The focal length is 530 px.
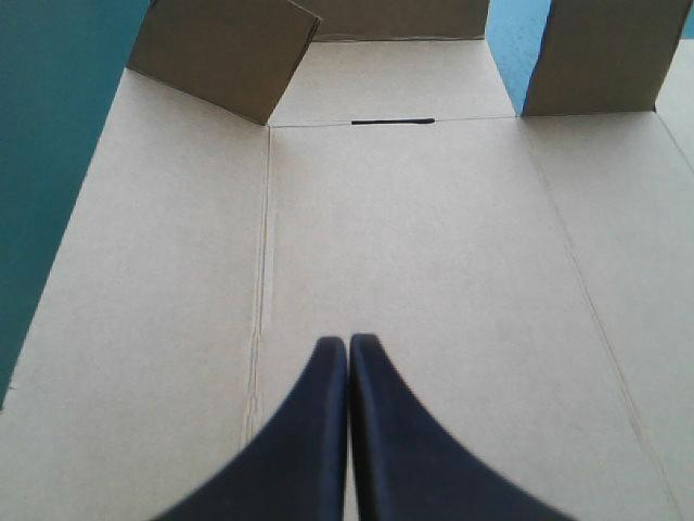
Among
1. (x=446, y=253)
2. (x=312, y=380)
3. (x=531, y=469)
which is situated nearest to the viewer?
(x=312, y=380)

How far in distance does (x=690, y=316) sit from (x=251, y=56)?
11.69 inches

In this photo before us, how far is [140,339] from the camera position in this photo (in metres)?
0.275

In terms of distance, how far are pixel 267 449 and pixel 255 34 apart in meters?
0.312

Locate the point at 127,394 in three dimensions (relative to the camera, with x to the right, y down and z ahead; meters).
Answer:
(-0.102, 0.076, 0.257)

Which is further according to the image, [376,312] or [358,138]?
[358,138]

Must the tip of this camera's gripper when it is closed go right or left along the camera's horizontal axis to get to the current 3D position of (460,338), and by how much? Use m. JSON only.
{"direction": "right", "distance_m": 0.058}

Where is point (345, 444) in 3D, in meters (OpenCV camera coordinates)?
(0.000, 0.034, 0.087)

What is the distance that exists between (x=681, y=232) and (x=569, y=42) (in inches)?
5.50

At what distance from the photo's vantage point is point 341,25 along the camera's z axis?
448mm

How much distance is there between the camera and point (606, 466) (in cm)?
23.6

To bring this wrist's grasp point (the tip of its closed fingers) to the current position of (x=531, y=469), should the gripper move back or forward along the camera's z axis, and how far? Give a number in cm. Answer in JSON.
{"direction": "forward", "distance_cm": 11.5}

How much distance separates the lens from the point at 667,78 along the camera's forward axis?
0.413 metres

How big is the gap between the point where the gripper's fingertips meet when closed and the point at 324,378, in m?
0.026

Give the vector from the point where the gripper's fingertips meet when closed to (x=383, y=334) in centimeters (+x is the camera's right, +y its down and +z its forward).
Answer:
(1.9, 2.1, 15.6)

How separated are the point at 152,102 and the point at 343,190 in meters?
0.170

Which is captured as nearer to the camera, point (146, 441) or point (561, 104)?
point (146, 441)

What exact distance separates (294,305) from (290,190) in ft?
0.286

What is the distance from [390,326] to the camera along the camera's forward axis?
0.916 ft

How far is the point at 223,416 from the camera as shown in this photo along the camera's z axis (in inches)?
9.82

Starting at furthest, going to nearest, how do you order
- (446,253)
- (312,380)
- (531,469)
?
(446,253) → (531,469) → (312,380)

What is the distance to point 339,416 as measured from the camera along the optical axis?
85mm

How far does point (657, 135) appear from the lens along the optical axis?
1.220 feet

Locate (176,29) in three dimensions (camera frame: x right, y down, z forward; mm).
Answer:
(-106, -129, 343)

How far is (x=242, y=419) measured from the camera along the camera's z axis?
0.248 m

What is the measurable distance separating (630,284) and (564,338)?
5.5 cm

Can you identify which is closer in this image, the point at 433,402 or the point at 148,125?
the point at 433,402
